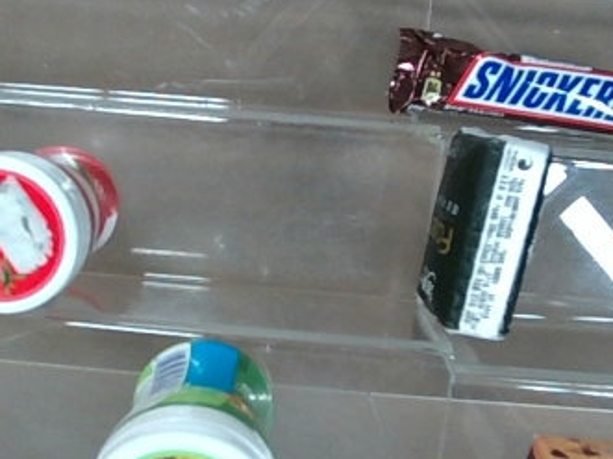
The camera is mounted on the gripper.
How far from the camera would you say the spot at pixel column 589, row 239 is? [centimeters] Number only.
41.6
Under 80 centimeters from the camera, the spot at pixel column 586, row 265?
yes
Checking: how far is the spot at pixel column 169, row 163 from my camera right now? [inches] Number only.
15.6
